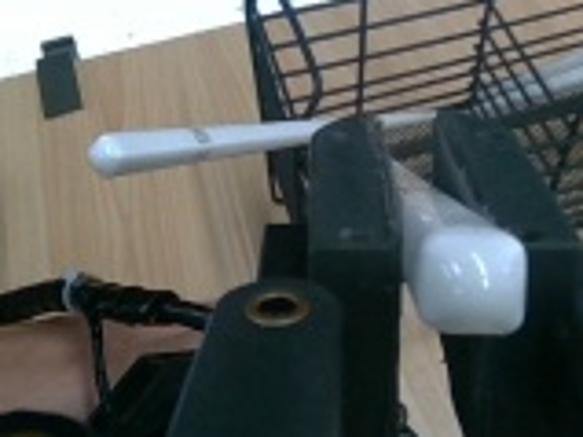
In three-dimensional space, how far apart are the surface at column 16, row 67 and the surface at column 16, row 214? About 1028 mm
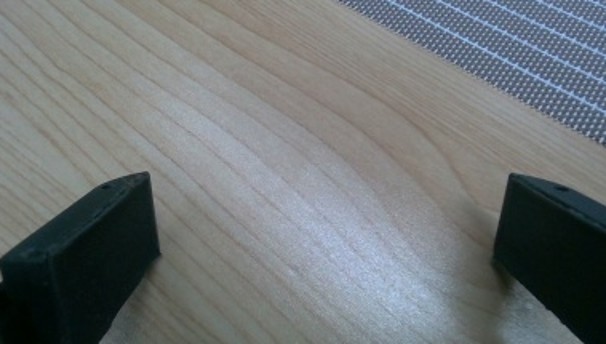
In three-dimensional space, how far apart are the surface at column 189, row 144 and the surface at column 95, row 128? About 32 mm
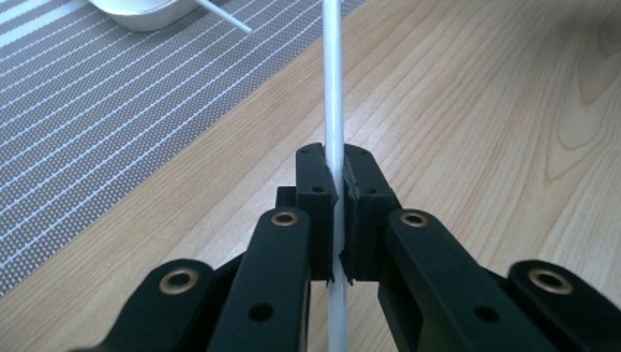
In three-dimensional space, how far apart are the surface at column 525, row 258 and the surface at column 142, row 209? About 193 mm
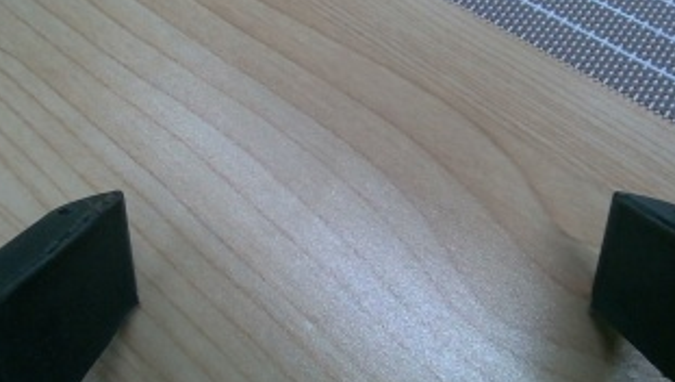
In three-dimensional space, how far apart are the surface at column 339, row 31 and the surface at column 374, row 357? About 83 mm
